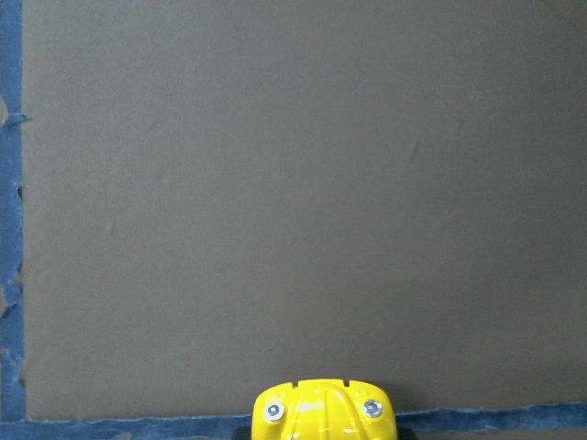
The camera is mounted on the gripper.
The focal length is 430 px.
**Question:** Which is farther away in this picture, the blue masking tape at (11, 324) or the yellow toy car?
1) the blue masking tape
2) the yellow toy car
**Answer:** 1

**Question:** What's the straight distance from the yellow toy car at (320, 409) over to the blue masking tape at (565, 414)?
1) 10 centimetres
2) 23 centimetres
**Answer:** 1

